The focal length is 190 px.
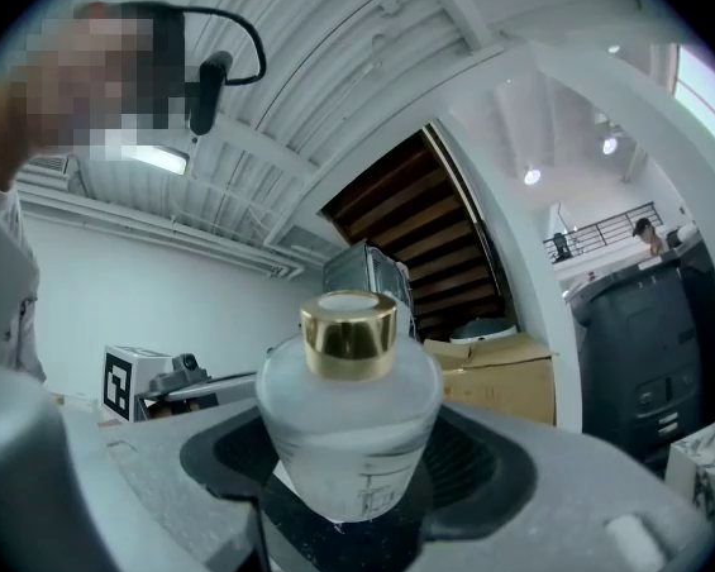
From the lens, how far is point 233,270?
2.45 m

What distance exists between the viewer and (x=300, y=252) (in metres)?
2.55

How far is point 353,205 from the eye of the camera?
6.373ft

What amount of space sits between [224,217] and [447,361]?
275.4cm

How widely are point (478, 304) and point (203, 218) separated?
376.1 cm

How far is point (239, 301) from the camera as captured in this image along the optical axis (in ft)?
7.79

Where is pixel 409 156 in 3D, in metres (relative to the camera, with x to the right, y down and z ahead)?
(0.456, -1.145, 1.494)

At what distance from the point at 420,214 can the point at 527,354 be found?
1716 millimetres

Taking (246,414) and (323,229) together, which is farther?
(323,229)

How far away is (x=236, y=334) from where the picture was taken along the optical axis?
2.20m

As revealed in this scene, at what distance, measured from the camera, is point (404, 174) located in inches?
63.27

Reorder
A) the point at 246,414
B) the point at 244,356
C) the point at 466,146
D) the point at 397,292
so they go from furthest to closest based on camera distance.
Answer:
the point at 244,356 → the point at 397,292 → the point at 466,146 → the point at 246,414

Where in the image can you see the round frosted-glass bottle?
[348, 420]

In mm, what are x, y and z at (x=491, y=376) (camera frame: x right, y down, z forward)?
(356, 233, 413)

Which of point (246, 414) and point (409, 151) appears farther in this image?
point (409, 151)

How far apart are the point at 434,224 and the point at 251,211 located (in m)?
2.06

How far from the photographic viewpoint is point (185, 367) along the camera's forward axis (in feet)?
0.51

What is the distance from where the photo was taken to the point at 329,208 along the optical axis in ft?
7.01
